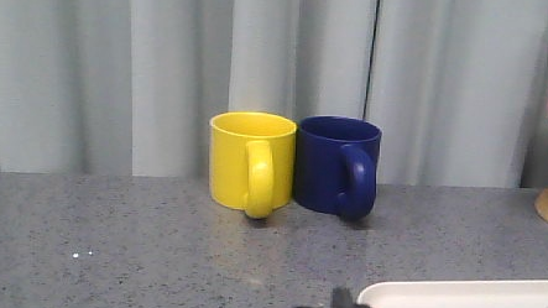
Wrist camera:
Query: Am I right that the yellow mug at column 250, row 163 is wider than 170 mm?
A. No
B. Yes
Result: A
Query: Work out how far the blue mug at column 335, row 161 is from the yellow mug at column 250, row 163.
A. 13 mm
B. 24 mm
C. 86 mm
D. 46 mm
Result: C
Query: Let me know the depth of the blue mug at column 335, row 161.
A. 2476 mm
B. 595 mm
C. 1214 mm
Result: B
